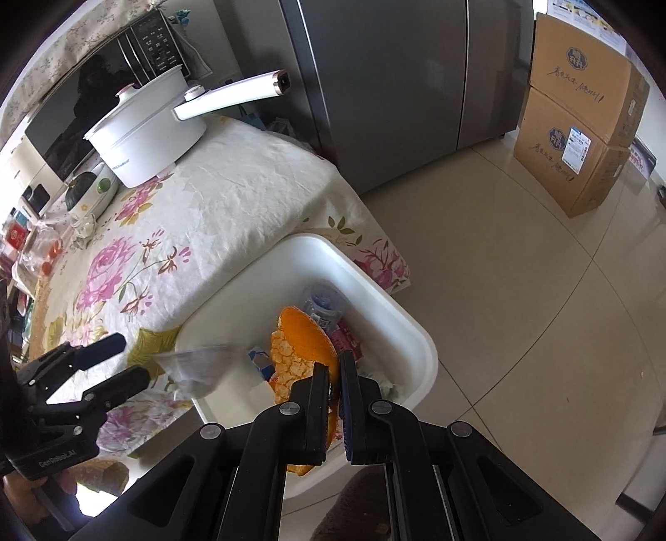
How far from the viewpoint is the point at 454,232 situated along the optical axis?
553 millimetres

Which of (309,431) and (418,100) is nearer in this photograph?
(309,431)

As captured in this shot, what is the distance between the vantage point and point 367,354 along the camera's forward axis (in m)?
0.410

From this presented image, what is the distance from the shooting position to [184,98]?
0.974ft

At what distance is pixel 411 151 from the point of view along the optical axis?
541 millimetres

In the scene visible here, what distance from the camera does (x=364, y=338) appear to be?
38.4 centimetres

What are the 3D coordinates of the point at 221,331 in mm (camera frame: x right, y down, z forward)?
(-144, 49, 301)

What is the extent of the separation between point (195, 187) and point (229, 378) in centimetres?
27.5

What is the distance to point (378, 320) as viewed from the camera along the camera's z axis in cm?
28.0

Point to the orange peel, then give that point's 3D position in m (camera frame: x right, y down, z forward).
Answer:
(300, 346), at (-0.016, 0.024, 0.116)

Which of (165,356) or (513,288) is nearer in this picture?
(165,356)

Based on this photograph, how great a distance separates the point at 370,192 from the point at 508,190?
42.5 centimetres

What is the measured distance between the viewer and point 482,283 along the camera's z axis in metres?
0.492

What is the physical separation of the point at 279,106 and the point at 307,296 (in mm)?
547

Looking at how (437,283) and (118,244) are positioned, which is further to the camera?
(437,283)

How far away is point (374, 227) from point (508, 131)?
0.889m

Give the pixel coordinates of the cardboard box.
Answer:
[575, 146]

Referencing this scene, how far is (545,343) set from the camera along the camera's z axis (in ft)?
1.350

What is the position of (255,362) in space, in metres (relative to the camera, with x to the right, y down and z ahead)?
(-0.105, 0.091, 0.319)
